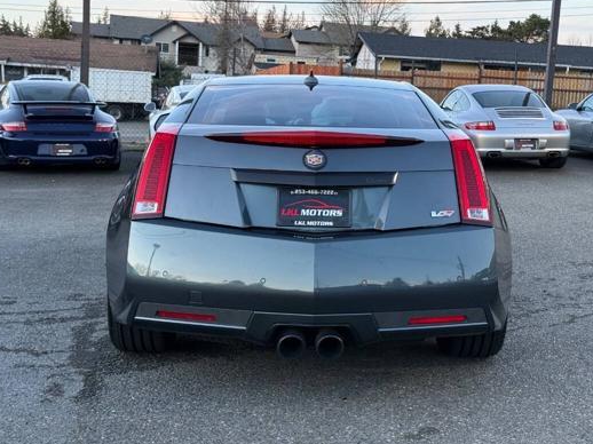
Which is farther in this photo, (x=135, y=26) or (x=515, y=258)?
(x=135, y=26)

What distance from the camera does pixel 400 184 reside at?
10.9 feet

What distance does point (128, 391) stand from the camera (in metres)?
3.56

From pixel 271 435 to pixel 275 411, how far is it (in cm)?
23

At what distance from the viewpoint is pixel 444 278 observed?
10.7ft

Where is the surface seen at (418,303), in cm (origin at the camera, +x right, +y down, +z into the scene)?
(54, 36, 323)

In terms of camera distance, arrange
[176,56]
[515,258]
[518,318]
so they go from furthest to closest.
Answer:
1. [176,56]
2. [515,258]
3. [518,318]

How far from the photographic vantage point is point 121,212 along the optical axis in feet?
11.9

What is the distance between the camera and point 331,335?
3243 millimetres

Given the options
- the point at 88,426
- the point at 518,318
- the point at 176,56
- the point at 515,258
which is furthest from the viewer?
the point at 176,56

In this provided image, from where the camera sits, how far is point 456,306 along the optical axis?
3292 mm

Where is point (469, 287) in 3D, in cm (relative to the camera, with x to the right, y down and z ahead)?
(78, 29, 328)

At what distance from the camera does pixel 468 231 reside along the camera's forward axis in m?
3.33

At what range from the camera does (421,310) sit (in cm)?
325

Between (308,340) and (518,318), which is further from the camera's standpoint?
(518,318)

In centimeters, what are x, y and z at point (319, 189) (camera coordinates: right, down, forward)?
(10, -14, 327)

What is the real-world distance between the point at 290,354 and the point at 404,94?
1857 mm

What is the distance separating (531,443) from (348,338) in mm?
889

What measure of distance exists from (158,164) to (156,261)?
46cm

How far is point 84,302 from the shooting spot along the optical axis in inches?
193

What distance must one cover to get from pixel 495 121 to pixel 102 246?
7148 mm

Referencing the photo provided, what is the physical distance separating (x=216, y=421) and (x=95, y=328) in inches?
56.0

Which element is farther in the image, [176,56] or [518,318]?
[176,56]
